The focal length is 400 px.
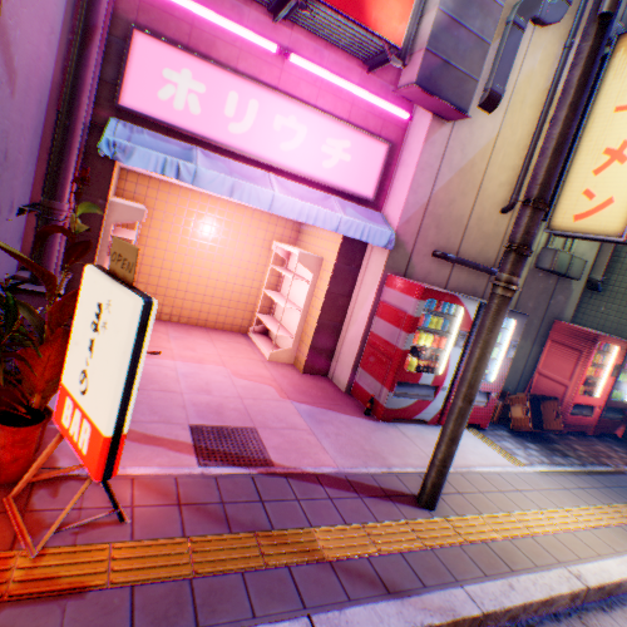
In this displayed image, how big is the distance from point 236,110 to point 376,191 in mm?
2430

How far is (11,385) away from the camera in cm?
267

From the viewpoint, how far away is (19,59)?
296cm

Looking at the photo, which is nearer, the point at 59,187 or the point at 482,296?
the point at 59,187

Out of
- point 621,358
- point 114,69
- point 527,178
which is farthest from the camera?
point 621,358

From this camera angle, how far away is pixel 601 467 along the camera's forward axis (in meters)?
6.76

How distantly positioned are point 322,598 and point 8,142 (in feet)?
13.5

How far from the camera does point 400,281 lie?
5.99 meters

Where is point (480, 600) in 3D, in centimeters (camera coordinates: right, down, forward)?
(130, 221, 318)

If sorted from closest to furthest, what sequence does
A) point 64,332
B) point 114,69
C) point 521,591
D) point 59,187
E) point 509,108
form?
1. point 64,332
2. point 521,591
3. point 59,187
4. point 114,69
5. point 509,108

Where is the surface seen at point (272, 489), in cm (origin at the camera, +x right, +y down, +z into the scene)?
(-37, 160, 375)

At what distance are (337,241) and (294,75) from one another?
252 centimetres

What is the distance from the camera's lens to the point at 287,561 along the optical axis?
3000 mm

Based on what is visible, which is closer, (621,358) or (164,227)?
(164,227)

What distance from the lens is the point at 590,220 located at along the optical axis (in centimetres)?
636

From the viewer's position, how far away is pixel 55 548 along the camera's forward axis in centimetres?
258

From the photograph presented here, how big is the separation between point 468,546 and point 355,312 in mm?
3772

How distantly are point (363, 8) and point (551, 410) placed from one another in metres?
7.36

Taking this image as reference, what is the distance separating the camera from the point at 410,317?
18.5ft

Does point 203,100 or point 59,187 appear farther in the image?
point 203,100

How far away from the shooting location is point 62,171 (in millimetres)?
3999

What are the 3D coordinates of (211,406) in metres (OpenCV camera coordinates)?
(-1.23, 1.12, 4.93)

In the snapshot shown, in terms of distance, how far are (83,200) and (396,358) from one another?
15.2 feet
